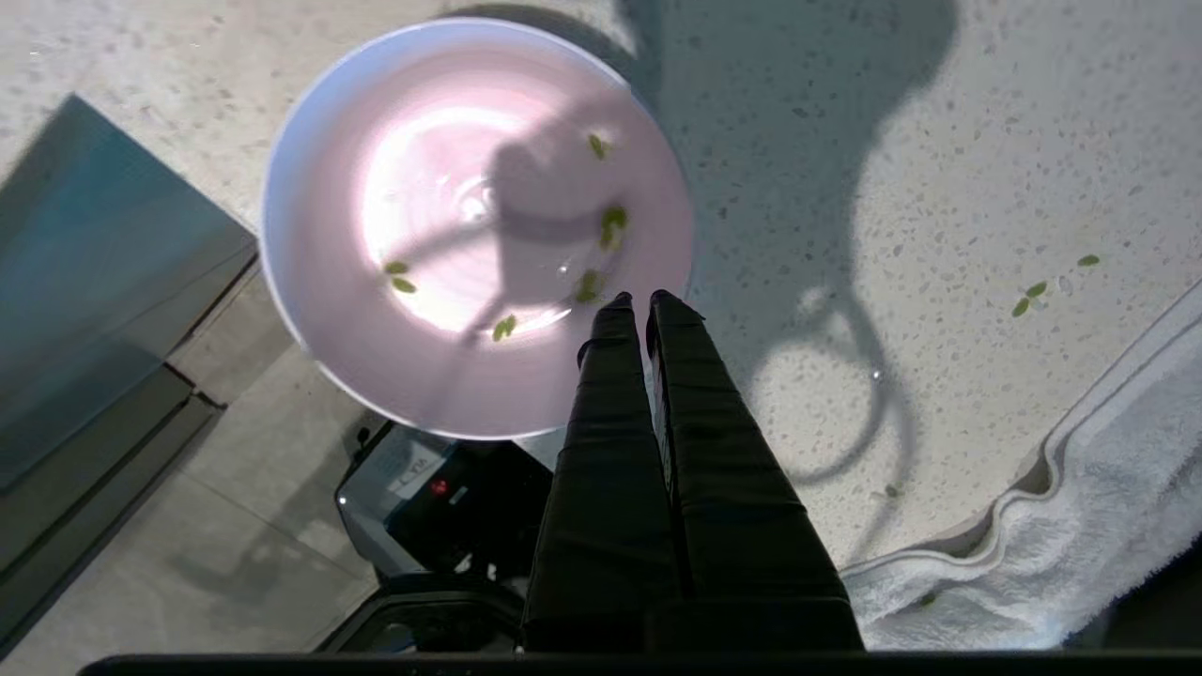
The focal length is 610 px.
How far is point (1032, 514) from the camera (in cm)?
27.5
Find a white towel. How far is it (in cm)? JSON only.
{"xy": [1080, 526], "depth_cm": 26.7}
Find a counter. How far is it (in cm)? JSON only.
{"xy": [939, 141], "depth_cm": 21.4}
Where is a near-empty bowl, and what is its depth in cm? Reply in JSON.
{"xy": [432, 357], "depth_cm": 20.8}
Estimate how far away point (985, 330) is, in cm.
24.7
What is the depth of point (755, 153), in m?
0.210
